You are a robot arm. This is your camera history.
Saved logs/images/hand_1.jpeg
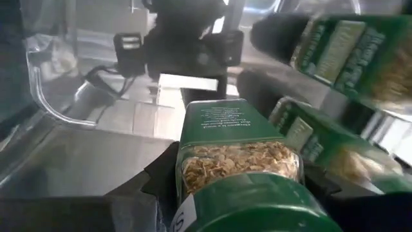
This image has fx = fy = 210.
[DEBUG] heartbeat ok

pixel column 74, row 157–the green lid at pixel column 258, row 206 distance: 17 cm.
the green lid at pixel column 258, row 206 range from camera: 5 cm.
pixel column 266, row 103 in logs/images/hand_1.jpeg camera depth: 18 cm.
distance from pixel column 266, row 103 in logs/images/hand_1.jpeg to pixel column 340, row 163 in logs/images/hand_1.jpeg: 8 cm.
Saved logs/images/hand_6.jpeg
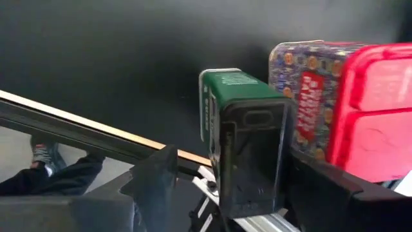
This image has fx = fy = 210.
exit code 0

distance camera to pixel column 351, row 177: 7 cm.
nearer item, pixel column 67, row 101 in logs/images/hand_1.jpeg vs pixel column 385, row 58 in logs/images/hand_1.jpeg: Pixel column 385, row 58 in logs/images/hand_1.jpeg.
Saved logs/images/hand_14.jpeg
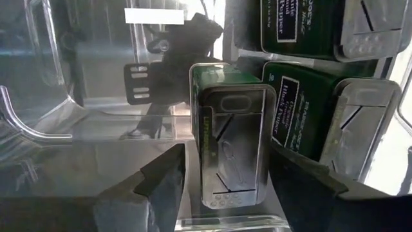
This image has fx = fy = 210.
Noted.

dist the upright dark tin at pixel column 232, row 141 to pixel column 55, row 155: 15 cm.
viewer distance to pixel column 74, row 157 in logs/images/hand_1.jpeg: 17 cm.
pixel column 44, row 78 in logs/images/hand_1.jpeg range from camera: 14 cm.
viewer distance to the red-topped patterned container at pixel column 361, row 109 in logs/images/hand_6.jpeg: 9 cm.
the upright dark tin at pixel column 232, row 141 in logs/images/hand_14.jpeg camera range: 9 cm.
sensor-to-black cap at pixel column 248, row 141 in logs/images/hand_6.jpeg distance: 9 cm.
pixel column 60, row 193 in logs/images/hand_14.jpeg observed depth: 17 cm.
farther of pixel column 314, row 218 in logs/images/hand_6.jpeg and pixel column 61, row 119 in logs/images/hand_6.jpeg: Pixel column 61, row 119 in logs/images/hand_6.jpeg.
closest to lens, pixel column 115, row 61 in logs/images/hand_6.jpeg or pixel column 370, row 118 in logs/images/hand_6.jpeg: Pixel column 370, row 118 in logs/images/hand_6.jpeg.
